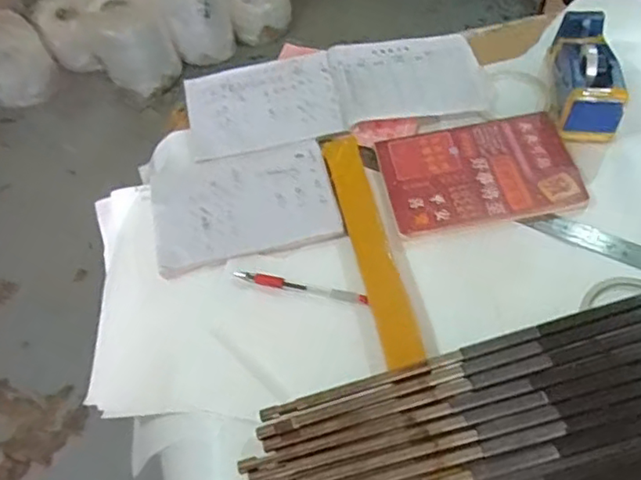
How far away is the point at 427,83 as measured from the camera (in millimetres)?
738

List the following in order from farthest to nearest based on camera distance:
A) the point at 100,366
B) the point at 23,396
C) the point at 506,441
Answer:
the point at 23,396 → the point at 100,366 → the point at 506,441

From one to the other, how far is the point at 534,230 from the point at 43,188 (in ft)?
5.249

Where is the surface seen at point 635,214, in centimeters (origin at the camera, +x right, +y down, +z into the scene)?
(32.4, -2.6, 61.6)

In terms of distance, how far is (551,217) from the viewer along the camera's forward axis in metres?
0.625

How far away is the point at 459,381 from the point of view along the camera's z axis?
51.3cm

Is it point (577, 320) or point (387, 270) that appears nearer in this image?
point (577, 320)

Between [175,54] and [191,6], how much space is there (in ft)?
0.570

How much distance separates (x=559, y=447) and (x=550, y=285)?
161mm

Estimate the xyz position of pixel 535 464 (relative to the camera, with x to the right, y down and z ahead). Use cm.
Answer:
(16.7, 17.5, 46.8)

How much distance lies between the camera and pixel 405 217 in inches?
25.02

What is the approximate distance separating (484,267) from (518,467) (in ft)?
0.639

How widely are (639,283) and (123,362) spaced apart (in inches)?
20.30

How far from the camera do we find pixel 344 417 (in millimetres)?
510

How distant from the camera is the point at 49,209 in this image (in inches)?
69.33

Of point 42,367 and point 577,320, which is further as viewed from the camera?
point 42,367

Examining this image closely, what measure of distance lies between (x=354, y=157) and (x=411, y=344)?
23.4cm

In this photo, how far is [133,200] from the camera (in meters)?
0.703

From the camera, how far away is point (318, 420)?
1.671ft

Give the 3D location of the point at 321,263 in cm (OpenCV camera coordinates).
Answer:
(0.1, 2.4, 61.5)

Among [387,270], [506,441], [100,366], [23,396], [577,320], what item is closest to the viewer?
[506,441]

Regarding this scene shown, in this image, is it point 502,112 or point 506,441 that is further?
point 502,112

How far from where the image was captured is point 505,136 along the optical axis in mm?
685
